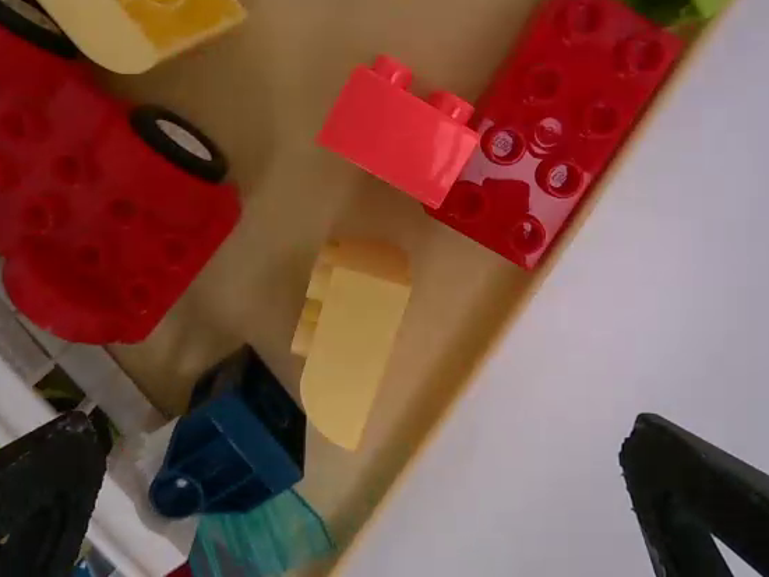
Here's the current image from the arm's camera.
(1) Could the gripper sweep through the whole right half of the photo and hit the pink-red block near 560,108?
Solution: yes
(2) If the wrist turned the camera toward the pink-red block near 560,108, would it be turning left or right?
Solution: right
